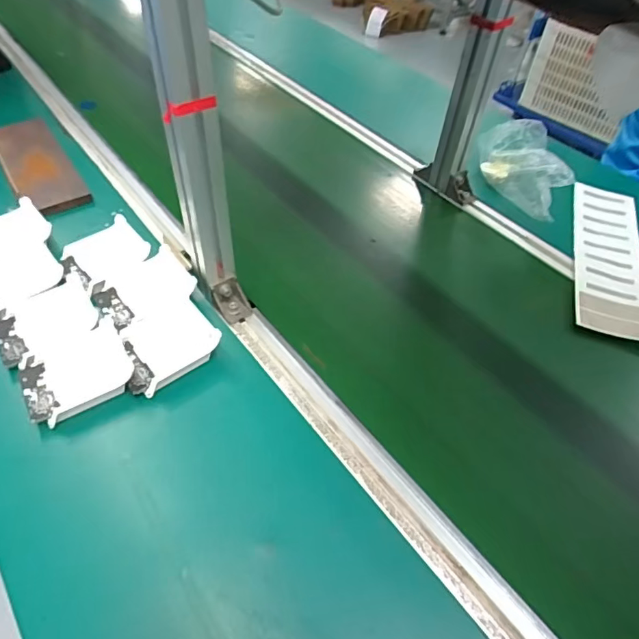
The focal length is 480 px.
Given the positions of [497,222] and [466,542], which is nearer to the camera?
[466,542]

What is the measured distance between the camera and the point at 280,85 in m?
1.157

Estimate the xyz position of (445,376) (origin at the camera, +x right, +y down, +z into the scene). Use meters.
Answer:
(0.145, 0.066, 0.554)

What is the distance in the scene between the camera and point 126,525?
44.7 cm

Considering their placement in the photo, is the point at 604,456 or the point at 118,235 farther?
the point at 118,235

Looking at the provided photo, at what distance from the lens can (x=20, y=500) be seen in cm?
45.6

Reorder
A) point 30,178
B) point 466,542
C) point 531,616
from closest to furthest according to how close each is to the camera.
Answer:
point 531,616 < point 466,542 < point 30,178

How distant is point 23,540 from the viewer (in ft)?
1.419

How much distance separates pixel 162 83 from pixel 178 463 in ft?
1.198

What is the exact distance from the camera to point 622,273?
2.362 feet

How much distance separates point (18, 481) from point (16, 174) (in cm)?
54.2

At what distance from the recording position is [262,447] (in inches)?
19.67

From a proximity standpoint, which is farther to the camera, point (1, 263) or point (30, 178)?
point (30, 178)

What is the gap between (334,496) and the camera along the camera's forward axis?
46.9 centimetres

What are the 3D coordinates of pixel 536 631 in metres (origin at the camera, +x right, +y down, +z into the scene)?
(0.182, 0.262, 0.402)

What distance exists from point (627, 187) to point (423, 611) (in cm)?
93.5

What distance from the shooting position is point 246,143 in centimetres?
102.1

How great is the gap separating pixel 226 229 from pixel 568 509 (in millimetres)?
479

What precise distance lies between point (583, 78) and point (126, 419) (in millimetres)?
2738

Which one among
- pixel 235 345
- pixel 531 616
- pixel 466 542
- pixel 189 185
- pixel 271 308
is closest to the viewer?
pixel 531 616

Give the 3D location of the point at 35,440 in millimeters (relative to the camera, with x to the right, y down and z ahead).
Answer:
(-294, 126, 497)

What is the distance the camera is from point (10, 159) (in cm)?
80.9

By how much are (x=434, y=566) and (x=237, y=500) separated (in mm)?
194
